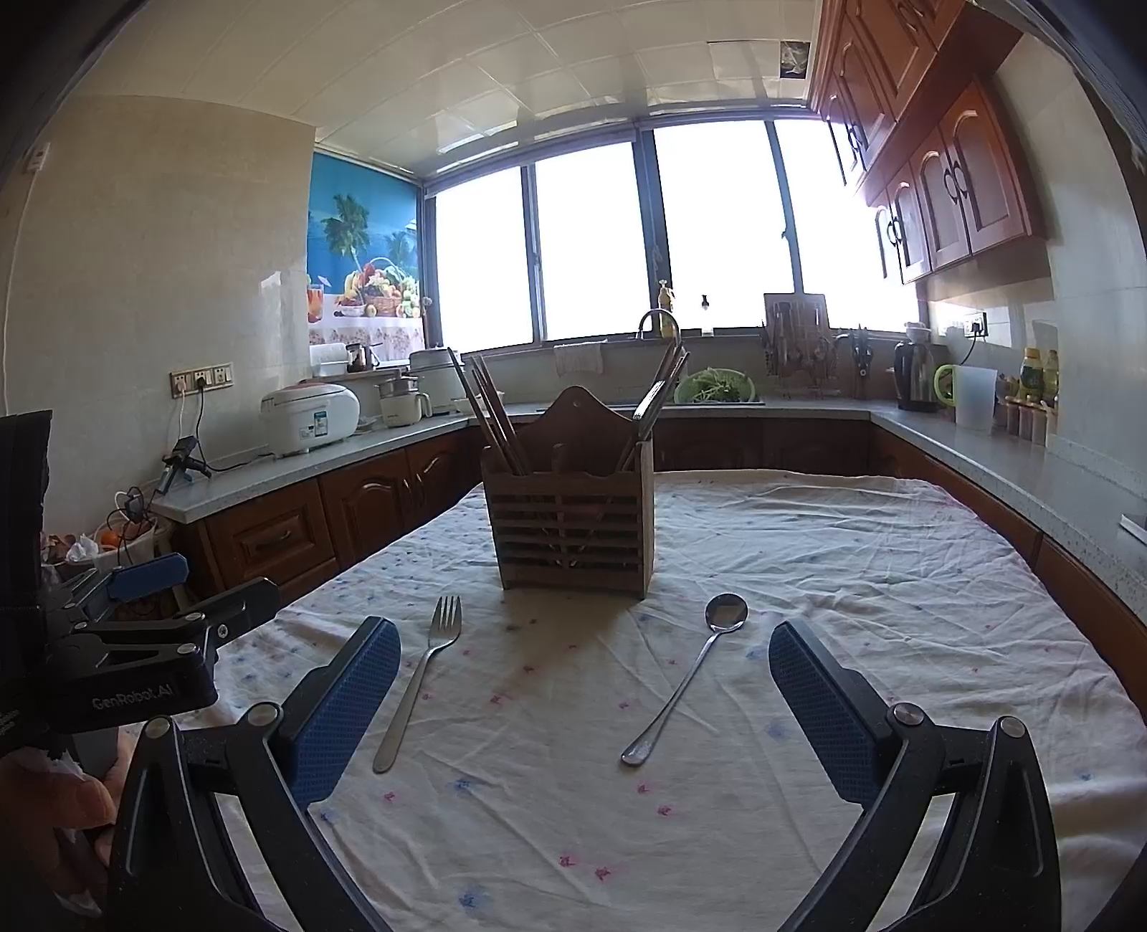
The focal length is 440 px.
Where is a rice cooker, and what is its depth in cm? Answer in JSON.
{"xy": [305, 416], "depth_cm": 116.7}
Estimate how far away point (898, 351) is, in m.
1.072
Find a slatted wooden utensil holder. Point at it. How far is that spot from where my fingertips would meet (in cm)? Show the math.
Where the fingertips would meet: pixel (586, 613), depth ≈ 12.9 cm
Slatted wooden utensil holder: pixel (567, 525), depth ≈ 38.5 cm
Forward = object depth - fingertip depth = 38.5 - 12.9 = 25.6 cm
Right of the fingertips ≈ -1.5 cm
Down from the fingertips ≈ -0.7 cm
Straight-line distance = √(forward² + right² + down²) = √(25.6² + (-1.5)² + (-0.7)²) = 25.7 cm
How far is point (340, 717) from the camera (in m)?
0.073
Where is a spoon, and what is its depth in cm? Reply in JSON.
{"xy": [726, 613], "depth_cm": 32.8}
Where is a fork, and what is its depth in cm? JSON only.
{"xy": [448, 613], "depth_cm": 36.4}
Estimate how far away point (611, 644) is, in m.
0.321
